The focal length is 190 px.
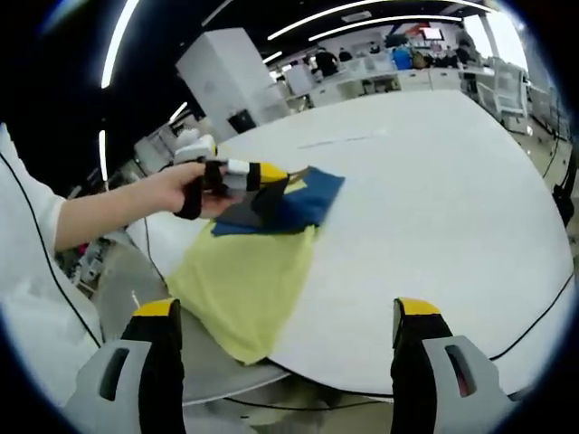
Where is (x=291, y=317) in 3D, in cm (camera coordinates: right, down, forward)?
(0.7, 13.0, 22.5)

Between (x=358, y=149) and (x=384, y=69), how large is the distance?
2.152 m

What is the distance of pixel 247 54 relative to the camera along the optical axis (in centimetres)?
241.9

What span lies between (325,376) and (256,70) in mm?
3717

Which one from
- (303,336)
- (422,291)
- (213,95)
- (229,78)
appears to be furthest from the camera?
(213,95)

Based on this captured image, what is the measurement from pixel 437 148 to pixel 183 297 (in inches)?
25.78

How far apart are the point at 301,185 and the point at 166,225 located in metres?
0.654

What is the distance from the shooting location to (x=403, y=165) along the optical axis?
0.335 meters

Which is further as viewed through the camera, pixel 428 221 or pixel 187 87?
pixel 187 87

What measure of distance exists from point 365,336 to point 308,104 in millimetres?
3939

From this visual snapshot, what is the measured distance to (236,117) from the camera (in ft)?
8.104

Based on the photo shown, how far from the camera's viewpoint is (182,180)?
0.818 ft

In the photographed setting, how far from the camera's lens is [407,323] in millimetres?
68

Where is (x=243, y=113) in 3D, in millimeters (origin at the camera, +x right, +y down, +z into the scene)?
(-652, -1604, 2600)

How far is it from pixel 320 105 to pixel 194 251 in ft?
7.893

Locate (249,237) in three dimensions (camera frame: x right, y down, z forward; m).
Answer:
(-0.076, 0.041, 0.391)

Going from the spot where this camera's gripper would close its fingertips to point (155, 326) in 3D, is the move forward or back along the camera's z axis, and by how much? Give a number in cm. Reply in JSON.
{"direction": "back", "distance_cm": 6.1}

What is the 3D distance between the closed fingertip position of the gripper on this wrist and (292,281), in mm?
142

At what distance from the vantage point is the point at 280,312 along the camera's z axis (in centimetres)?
23.7

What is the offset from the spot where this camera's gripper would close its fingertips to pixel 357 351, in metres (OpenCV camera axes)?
(0.065, 0.087, 0.030)

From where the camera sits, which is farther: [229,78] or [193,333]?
[229,78]

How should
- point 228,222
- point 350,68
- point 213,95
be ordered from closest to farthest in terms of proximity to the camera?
point 228,222 → point 350,68 → point 213,95

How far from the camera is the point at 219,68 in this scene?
222.7 centimetres

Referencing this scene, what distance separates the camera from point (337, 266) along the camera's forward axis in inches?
9.94

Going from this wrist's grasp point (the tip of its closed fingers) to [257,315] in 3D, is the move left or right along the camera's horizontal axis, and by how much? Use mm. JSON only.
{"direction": "left", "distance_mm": 53}

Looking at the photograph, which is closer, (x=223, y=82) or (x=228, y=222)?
(x=228, y=222)

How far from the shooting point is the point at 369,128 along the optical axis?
0.525 meters
